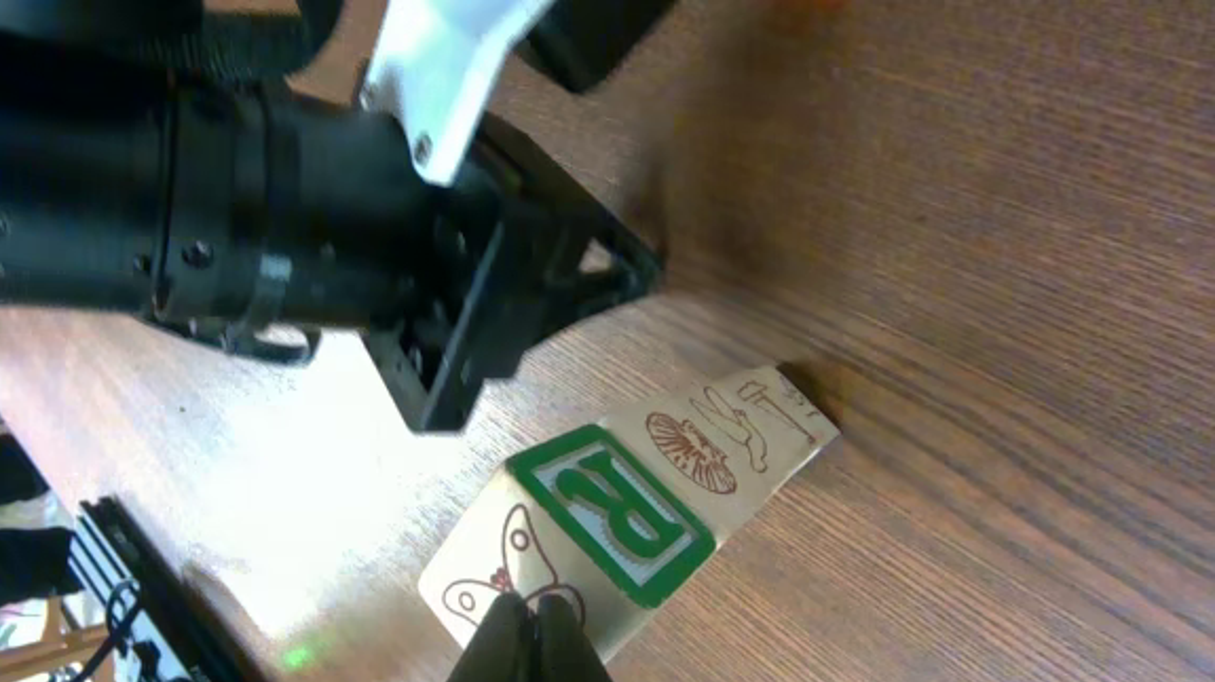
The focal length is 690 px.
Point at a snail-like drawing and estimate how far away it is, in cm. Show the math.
Location: (518, 531)
Opposite edges: (464, 618), (550, 564)
Size in pixels = √((550 - 464)² + (618 - 564)²) = 102 px
Real size ≈ 1.7 cm
Depth = focal length × real size / size in pixels = 690 × 1.7 / 102 = 11.5 cm
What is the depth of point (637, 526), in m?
0.121
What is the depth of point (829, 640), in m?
0.222
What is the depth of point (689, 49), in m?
0.232
